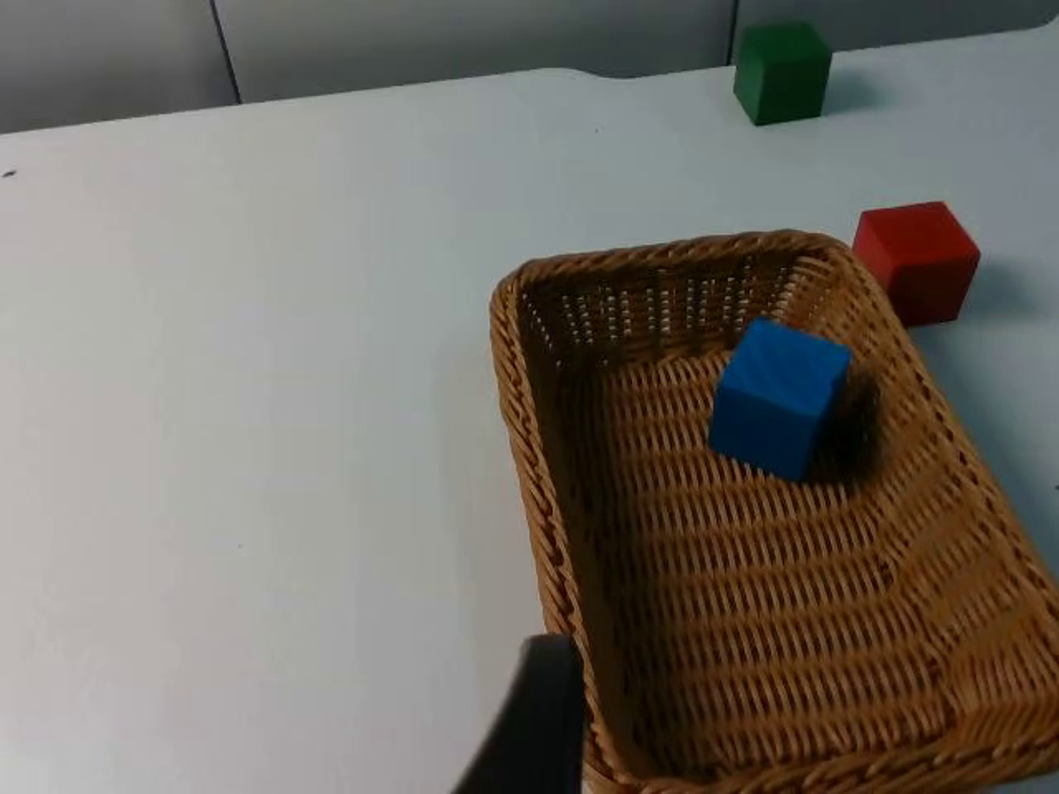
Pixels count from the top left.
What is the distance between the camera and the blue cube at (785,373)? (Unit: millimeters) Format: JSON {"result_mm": 479}
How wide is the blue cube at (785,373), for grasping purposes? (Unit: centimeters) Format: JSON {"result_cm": 5.1}
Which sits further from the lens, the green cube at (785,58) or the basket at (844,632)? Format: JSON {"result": "green cube"}
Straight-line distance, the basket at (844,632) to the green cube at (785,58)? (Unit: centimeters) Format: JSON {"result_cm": 42.2}
